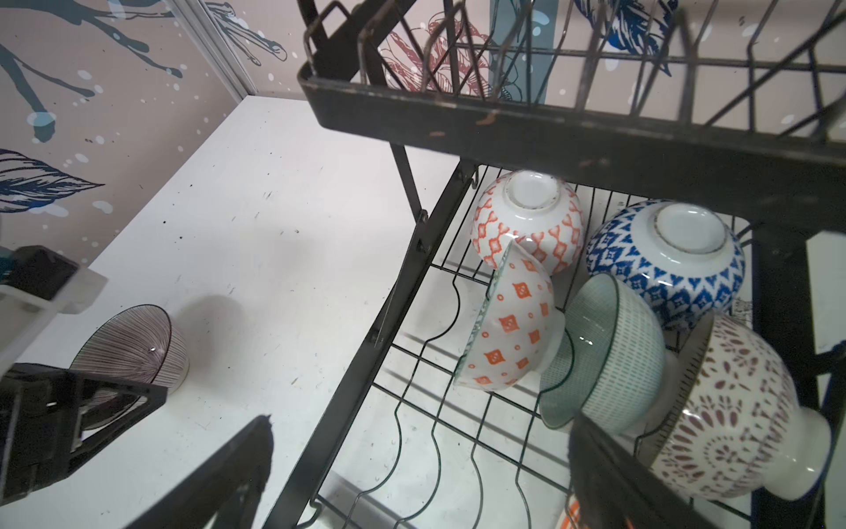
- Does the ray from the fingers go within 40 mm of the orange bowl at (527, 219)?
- No
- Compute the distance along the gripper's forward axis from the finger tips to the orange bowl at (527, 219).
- 188 mm
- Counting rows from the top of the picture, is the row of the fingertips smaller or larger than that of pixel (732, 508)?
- Smaller
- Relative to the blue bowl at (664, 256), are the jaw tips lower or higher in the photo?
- Lower
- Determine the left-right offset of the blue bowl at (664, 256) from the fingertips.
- Right by 185 mm
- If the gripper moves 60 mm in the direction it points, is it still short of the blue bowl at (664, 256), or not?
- Yes
